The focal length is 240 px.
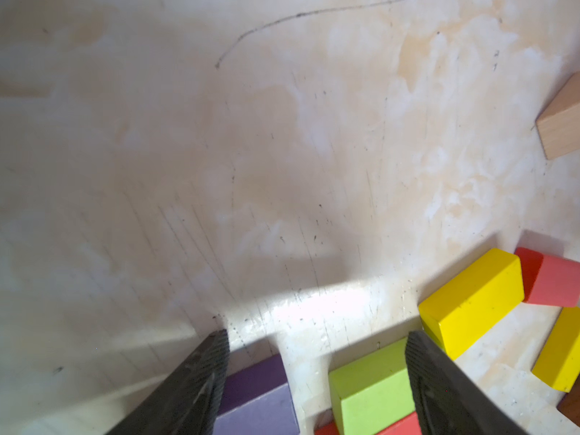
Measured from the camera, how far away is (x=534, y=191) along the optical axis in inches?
5.37

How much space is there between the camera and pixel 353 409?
111 mm

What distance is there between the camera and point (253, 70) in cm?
8.3

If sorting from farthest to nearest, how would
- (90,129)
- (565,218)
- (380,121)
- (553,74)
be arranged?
1. (565,218)
2. (553,74)
3. (380,121)
4. (90,129)

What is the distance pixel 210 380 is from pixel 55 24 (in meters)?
0.109

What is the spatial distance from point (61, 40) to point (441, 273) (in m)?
0.173

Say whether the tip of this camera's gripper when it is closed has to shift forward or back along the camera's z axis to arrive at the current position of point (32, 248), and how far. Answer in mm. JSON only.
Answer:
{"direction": "back", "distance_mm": 17}

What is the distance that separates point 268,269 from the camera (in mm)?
101

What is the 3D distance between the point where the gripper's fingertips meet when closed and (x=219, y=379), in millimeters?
37

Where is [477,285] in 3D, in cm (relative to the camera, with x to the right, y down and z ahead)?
(10.0, 3.4, 12.1)

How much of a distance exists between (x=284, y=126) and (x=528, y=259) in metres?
0.165

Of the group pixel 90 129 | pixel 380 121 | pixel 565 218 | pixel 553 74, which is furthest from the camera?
pixel 565 218

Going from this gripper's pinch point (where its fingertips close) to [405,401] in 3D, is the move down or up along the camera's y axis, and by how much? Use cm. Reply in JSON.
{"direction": "down", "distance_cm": 4.0}

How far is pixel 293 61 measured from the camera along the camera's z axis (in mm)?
85

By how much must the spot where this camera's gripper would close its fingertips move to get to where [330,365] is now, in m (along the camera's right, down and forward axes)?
(0.011, 0.021, 0.025)

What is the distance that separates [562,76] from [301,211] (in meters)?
0.170

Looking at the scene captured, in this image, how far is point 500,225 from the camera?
0.134 metres

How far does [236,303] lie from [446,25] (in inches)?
5.57

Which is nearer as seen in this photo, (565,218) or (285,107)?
(285,107)

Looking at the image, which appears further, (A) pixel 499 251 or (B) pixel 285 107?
(A) pixel 499 251

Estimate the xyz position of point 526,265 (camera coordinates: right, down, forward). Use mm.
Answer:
(145, 28, 136)

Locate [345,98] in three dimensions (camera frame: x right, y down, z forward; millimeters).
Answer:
(22, -44, 93)

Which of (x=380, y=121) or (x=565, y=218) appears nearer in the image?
(x=380, y=121)

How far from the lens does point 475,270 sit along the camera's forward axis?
0.129 m

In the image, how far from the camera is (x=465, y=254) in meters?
0.131

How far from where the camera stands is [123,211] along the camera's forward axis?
0.273 feet

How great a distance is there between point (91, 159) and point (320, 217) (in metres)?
0.078
